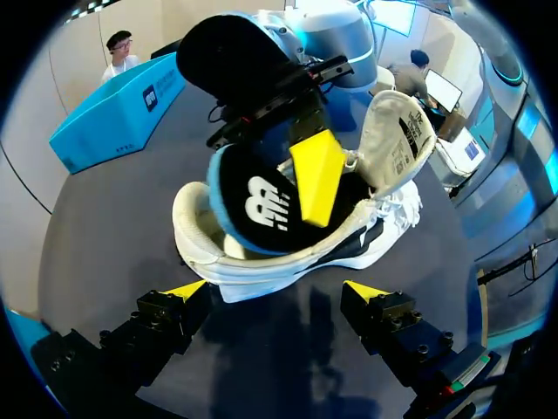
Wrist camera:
Question: I'd like to know which is nearer the camera: the spot at x=144, y=236 or the spot at x=193, y=85.
(A) the spot at x=144, y=236 (B) the spot at x=193, y=85
Answer: A

Question: Quick one: depth of the spot at x=128, y=141?
(A) 44.5 cm (B) 25.6 cm
Answer: B

Question: I need to know which is nearer the camera, the spot at x=154, y=207 or the spot at x=355, y=243.
(A) the spot at x=154, y=207 (B) the spot at x=355, y=243
Answer: B

Question: If I'm looking through this camera, how far away is the spot at x=289, y=74?
(A) 3.0 cm (B) 5.5 cm (C) 1.6 cm (D) 10.3 cm
Answer: D

